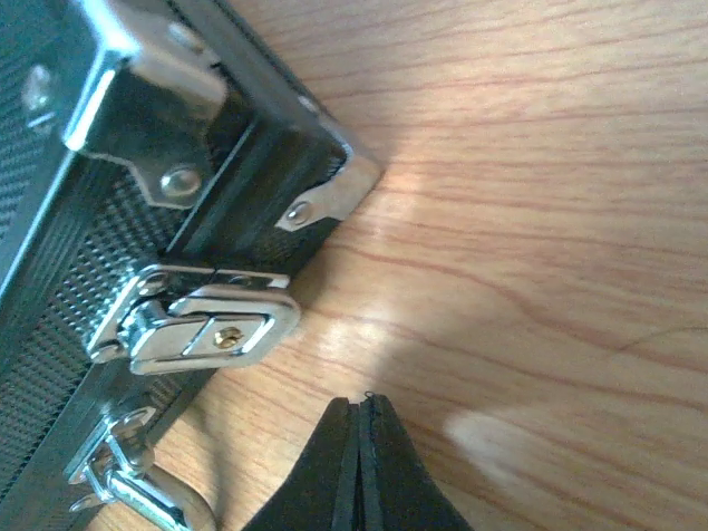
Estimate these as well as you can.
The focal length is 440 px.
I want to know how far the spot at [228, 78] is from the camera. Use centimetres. 6.7
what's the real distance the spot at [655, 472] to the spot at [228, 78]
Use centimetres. 9.2
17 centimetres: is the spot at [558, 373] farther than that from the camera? No.
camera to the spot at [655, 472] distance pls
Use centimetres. 6.9
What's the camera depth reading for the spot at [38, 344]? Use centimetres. 7.7
